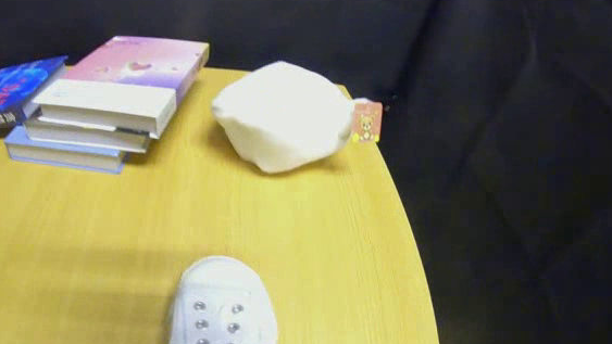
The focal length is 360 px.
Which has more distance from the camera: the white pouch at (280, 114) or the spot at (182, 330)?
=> white pouch at (280, 114)
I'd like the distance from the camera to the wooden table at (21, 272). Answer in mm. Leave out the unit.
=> 249
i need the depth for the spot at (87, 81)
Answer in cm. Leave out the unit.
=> 37.3
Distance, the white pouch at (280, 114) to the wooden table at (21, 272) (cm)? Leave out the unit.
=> 33.8
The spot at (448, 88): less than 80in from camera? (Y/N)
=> Y
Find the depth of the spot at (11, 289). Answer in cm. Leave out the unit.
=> 23.2
